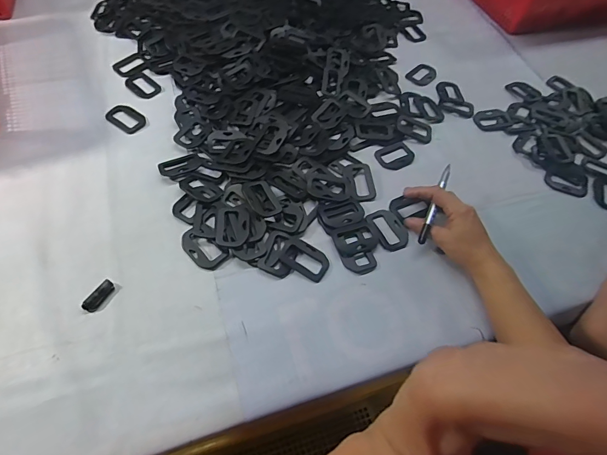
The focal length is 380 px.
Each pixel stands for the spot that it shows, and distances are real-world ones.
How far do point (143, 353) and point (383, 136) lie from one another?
47.5 centimetres

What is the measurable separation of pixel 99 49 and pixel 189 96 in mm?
218

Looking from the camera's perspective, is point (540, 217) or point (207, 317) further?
point (540, 217)

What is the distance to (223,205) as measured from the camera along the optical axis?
0.519 meters

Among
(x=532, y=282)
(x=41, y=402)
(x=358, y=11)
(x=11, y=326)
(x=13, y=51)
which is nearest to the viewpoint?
(x=41, y=402)

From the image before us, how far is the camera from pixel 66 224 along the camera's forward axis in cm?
47.5

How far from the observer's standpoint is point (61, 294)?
0.426 m

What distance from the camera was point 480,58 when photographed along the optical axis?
79.4cm

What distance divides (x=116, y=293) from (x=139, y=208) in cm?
12.4

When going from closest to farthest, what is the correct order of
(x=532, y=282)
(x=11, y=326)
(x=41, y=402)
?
1. (x=41, y=402)
2. (x=11, y=326)
3. (x=532, y=282)

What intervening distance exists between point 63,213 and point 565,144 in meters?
0.767

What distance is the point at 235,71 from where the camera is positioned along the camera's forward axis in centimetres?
65.4

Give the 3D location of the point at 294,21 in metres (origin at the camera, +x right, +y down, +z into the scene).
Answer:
(-0.019, -0.392, 0.734)

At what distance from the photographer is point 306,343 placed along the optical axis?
0.429m

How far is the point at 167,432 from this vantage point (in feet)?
1.194

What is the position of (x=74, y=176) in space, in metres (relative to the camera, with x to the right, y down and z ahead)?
(-0.320, -0.072, 0.517)

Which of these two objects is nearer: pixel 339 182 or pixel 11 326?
pixel 11 326

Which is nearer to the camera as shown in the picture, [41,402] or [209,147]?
[41,402]

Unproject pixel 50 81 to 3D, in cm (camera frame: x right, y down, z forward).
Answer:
(-42.0, -24.1, 61.2)

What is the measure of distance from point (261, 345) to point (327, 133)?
1.107 feet

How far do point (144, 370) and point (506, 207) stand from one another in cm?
52.8

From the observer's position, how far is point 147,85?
636 millimetres

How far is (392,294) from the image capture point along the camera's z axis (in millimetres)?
478
